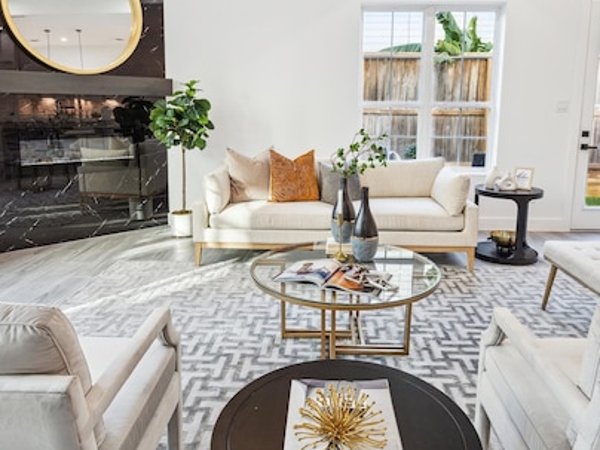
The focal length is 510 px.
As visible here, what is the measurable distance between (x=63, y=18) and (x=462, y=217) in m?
3.78

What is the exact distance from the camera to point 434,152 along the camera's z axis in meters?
5.12

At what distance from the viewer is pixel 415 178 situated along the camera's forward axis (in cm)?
425

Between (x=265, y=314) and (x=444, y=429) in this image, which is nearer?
(x=444, y=429)

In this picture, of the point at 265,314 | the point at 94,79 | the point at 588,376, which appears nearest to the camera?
the point at 588,376

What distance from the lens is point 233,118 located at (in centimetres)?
500

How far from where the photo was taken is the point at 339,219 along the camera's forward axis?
2.59 metres

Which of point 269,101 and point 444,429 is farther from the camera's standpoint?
point 269,101

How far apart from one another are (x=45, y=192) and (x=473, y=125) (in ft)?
13.2

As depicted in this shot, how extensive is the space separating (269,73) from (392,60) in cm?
122

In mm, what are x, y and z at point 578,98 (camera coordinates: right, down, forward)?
(2640, -1196, 4675)

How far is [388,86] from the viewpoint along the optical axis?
4.98m

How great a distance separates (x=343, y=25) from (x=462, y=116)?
147 cm

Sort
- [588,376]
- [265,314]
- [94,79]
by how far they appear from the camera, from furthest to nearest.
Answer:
1. [94,79]
2. [265,314]
3. [588,376]

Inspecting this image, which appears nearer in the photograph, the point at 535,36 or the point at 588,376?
the point at 588,376

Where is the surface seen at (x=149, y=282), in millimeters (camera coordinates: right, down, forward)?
(-1025, 391, 3558)

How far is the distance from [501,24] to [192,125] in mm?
3045

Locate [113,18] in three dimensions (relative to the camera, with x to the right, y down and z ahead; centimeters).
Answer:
(-171, -191, 469)

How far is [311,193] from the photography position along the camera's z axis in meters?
4.13

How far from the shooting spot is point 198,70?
4.94 metres

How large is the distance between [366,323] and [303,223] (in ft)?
3.85

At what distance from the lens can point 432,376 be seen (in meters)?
2.29

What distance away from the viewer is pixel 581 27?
4547 mm
